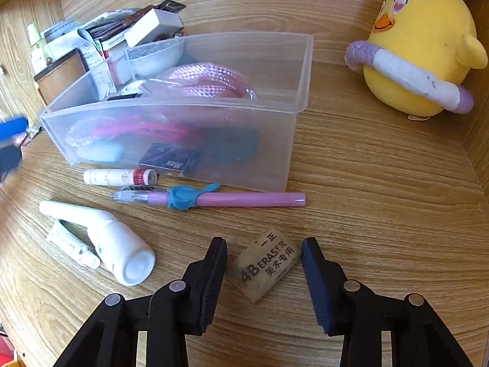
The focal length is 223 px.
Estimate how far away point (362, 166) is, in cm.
17.0
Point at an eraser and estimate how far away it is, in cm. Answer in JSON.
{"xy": [268, 263], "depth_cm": 12.2}
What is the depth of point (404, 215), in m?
0.14
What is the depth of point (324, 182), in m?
0.16
